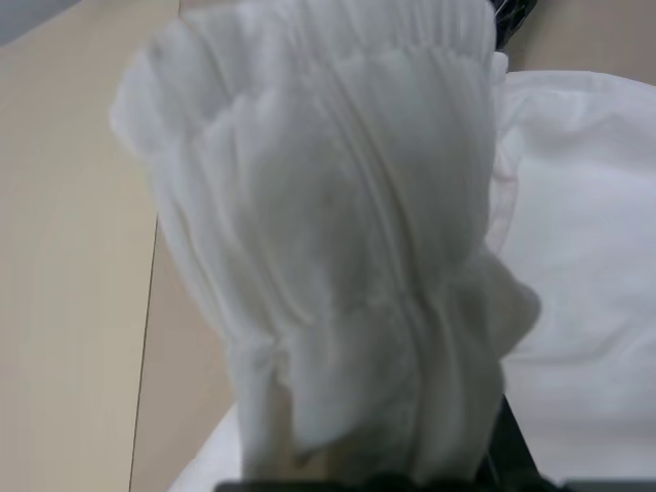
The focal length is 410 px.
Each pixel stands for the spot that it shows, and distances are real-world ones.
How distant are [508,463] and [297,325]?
0.132 feet

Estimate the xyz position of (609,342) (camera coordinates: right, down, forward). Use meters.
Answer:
(0.122, 0.041, 0.169)

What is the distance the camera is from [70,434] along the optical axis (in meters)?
0.259

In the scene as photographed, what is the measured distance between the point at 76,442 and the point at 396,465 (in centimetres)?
26.9

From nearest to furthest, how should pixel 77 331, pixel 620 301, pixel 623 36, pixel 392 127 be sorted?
pixel 392 127, pixel 620 301, pixel 623 36, pixel 77 331

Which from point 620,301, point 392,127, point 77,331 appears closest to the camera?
point 392,127

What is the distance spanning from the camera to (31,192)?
1.329ft

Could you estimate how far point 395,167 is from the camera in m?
0.067

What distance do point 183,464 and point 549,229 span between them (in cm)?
22.6

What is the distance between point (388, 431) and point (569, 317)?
148 mm

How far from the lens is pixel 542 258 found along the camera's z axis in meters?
0.192

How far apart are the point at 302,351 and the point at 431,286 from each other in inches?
1.11

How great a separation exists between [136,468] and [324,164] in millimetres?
238

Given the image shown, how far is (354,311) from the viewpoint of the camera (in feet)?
0.225

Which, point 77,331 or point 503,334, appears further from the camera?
point 77,331

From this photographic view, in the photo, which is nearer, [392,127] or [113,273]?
[392,127]

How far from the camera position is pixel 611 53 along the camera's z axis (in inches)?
8.83

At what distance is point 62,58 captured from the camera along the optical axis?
0.516 m

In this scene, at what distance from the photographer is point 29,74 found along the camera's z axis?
535 mm

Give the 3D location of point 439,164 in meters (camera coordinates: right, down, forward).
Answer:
(0.021, -0.015, 0.073)

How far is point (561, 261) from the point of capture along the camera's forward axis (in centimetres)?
18.9

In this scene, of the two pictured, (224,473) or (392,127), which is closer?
(392,127)

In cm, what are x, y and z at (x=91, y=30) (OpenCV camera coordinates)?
(-30.5, -28.4, 52.0)
